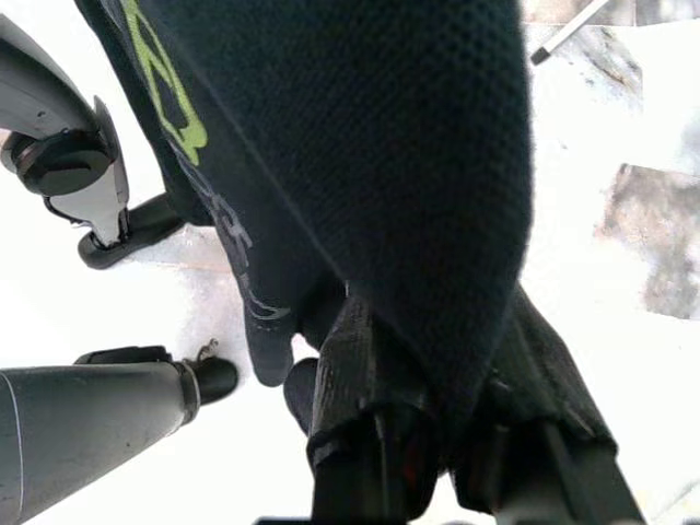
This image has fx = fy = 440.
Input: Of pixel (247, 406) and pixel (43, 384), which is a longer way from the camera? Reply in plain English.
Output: Between pixel (247, 406) and pixel (43, 384), the one lying at greater depth is pixel (247, 406).
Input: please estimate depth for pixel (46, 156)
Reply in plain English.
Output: Pixel (46, 156) sits 36.5 cm from the camera.
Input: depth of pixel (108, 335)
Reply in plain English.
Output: Seen from the camera, pixel (108, 335) lies at a depth of 68.3 cm.
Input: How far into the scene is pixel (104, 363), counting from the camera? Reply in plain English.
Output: The distance from the camera to pixel (104, 363) comes out to 31.8 cm.
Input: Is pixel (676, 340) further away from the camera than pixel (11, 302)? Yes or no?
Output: Yes
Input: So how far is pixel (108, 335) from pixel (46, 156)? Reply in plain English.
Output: Measured point to point, pixel (108, 335) and pixel (46, 156) are 39.8 cm apart.
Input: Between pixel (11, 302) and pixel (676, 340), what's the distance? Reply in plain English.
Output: distance from pixel (11, 302) to pixel (676, 340) is roughly 116.7 cm
